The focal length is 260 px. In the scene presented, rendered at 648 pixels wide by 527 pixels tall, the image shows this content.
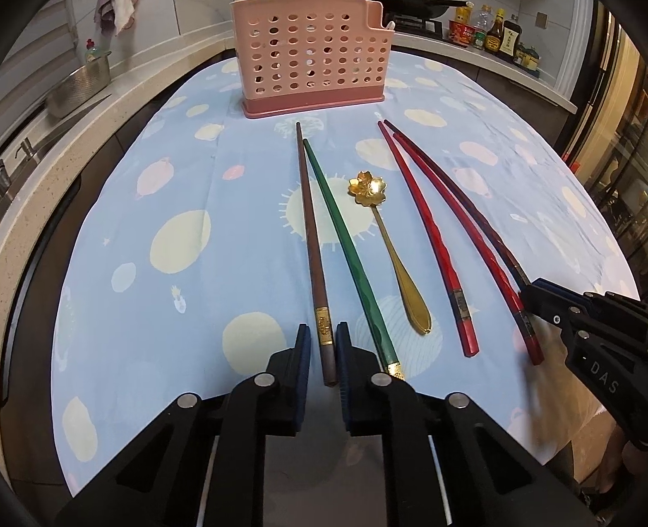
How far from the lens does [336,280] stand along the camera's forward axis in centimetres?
14.3

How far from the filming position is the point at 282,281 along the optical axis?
5.59 inches

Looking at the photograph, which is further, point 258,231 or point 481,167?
point 481,167

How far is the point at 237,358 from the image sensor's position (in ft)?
0.388

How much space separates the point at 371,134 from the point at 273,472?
0.899 feet

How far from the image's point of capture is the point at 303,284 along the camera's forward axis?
141 millimetres

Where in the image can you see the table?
(177, 212)

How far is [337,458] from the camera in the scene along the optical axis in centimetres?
9.3

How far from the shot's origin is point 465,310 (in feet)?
0.423

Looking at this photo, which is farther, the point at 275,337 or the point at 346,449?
the point at 275,337

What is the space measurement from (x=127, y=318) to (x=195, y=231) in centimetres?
7.7

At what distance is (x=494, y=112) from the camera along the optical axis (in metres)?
0.314

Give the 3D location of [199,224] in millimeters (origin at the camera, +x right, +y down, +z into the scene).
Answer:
(-88, -28, 164)

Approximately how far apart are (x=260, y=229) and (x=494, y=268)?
16.1 cm

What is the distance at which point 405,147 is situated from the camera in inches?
8.55

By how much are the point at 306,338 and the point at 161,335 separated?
3.42 inches

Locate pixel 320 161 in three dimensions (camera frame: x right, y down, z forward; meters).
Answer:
(-0.003, -0.085, 0.200)

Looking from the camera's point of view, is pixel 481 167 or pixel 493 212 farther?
pixel 481 167
